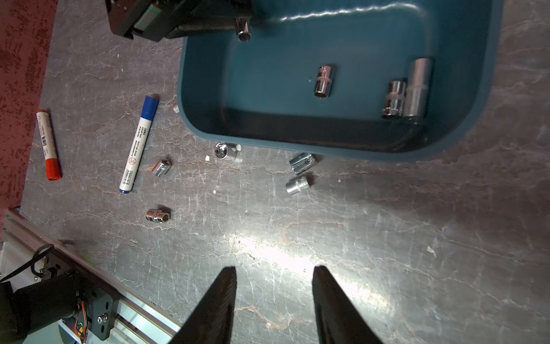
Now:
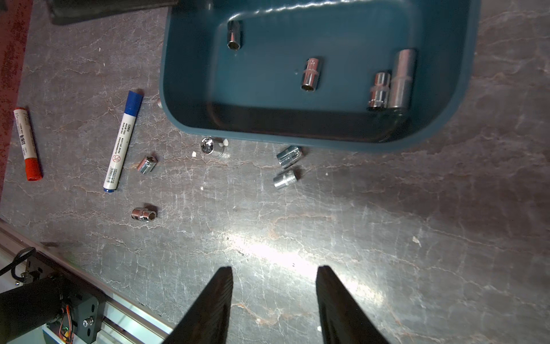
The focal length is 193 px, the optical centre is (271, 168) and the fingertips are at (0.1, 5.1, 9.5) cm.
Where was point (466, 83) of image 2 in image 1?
[488, 92]
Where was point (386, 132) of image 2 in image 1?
[401, 140]
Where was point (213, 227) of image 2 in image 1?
[225, 230]
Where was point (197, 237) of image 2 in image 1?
[209, 240]
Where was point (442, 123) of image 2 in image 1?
[460, 133]
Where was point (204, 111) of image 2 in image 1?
[218, 116]
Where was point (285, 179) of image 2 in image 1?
[298, 185]
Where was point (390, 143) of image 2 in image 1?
[405, 152]
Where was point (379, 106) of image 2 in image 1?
[393, 115]
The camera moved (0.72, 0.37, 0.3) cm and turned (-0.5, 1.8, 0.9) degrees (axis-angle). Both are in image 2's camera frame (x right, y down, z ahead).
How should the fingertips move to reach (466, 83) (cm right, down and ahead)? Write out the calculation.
Match in image 1: (488, 92)
Lens distortion: small
With the camera's turn undone = (488, 92) rotated by (0.5, -1.8, -0.9) degrees = (474, 89)
Parallax in x = 474 - 466 = 8 px, too small to triangulate
Estimated depth ≈ 11.5 cm
Right of the camera ≈ 11.7 cm
Down from the camera ≈ -4.7 cm
Offset = (right, down, depth) - fingertips = (11.7, -4.7, 11.5) - (0.1, 5.1, 9.5) = (11.6, -9.8, 2.0) cm
Between the fingers? no
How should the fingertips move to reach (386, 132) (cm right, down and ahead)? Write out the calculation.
Match in image 1: (401, 140)
Lens distortion: small
With the camera's turn undone = (401, 140) rotated by (0.5, -1.8, -0.9) degrees = (392, 137)
Parallax in x = 392 - 386 = 6 px, too small to triangulate
Estimated depth ≈ 18.0 cm
Right of the camera ≈ 10.8 cm
Down from the camera ≈ -3.2 cm
Offset = (right, down, depth) - fingertips = (10.8, -3.2, 18.0) - (0.1, 5.1, 9.5) = (10.7, -8.3, 8.5) cm
Between the fingers? no
